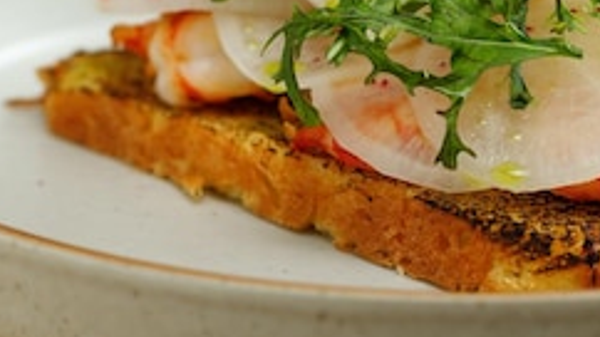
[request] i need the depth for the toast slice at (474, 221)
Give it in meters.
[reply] 0.590 meters.
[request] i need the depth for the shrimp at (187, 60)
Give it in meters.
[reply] 0.651 meters.
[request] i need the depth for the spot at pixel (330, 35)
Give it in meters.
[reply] 0.623 meters.
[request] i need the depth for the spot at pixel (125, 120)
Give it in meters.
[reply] 0.653 meters.
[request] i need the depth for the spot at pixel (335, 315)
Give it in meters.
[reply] 0.538 meters.
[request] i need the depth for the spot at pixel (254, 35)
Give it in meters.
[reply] 0.642 meters.
